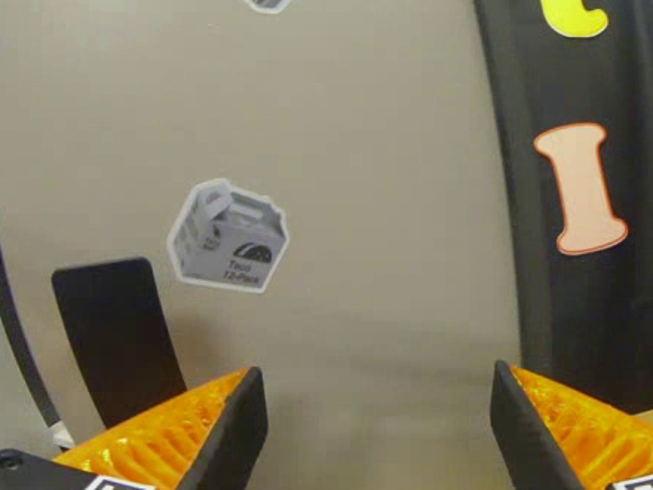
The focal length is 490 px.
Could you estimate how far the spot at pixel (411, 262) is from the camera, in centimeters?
Estimated at 25.3 centimeters.
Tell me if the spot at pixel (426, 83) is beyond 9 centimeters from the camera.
Yes.
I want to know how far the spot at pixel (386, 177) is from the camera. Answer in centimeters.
24.3 centimeters or so.
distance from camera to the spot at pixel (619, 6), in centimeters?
Maybe 84.6 centimeters.
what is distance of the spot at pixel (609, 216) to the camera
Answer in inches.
Approximately 34.0 inches.
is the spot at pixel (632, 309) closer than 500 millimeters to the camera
No.
